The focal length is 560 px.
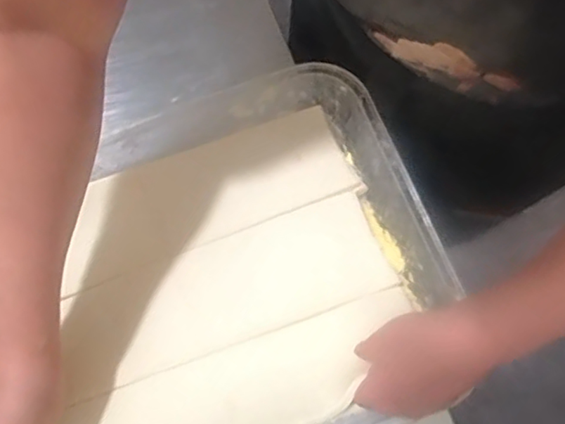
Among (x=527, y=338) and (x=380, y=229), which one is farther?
(x=380, y=229)

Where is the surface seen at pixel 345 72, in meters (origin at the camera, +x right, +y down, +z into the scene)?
(0.051, -0.112, 0.466)

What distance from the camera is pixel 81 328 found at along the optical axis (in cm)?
43.9

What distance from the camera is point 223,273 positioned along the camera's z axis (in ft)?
1.51

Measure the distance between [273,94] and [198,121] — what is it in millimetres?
66

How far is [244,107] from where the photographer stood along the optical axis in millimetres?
475

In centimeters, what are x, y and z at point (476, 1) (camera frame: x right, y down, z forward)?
(7.3, -7.8, 21.7)

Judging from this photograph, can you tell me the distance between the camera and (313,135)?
491 mm

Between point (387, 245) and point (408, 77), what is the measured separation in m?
0.14

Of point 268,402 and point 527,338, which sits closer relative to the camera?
point 527,338

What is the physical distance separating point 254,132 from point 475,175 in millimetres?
218

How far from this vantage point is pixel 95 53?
0.30 m

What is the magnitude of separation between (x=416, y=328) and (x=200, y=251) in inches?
7.76

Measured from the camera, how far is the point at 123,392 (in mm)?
423

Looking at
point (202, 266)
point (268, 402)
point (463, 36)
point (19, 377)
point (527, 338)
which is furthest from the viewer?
point (202, 266)

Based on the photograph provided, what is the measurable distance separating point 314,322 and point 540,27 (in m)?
0.28

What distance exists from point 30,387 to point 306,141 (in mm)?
287

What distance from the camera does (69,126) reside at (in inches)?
11.98

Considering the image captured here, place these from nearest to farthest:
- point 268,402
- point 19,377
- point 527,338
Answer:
1. point 527,338
2. point 19,377
3. point 268,402

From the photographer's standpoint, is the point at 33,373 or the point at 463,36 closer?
the point at 463,36

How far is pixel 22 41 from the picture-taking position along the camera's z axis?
273 millimetres

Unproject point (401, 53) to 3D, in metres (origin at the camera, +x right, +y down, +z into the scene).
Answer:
(0.066, -0.087, 0.321)

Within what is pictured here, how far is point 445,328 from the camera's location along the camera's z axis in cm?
33.2
